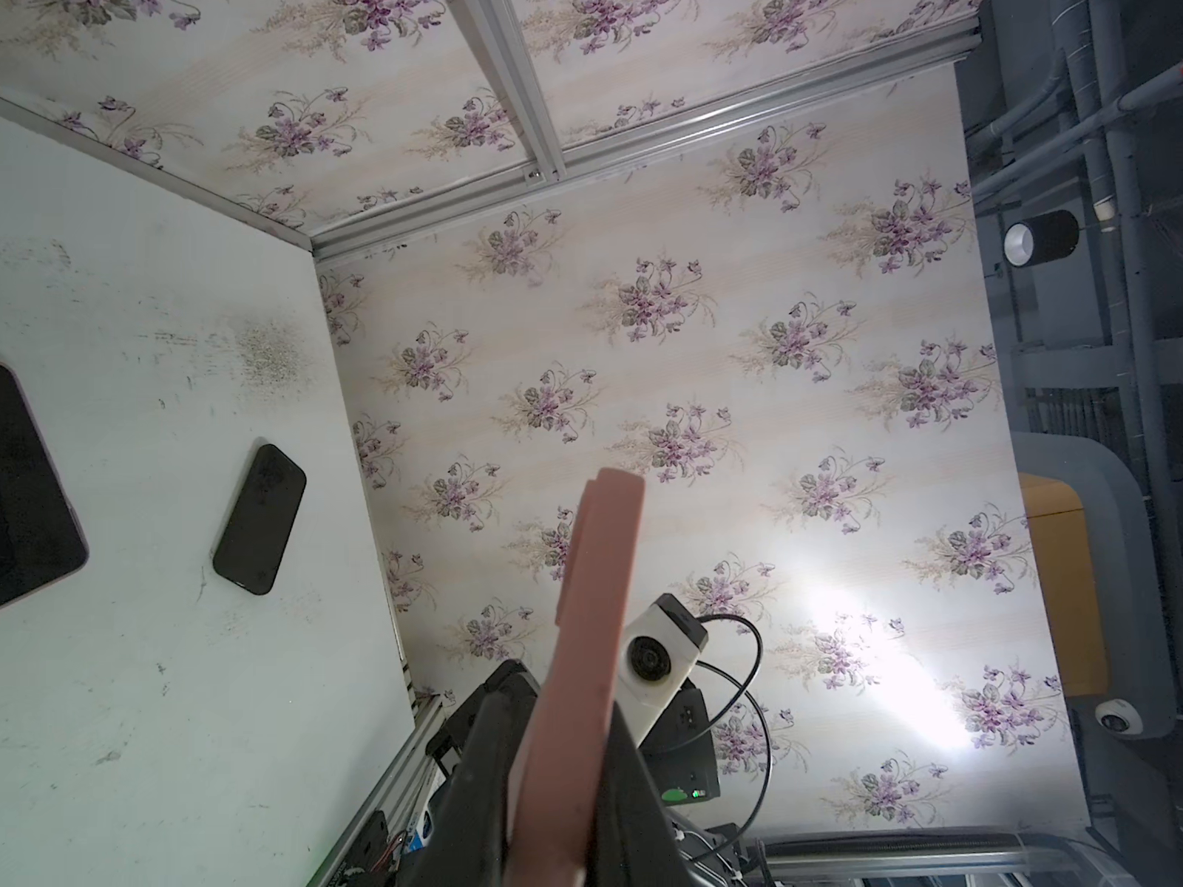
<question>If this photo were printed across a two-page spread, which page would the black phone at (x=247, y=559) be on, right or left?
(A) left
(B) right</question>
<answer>(A)</answer>
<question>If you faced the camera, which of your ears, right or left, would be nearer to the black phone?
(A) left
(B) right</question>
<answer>(B)</answer>
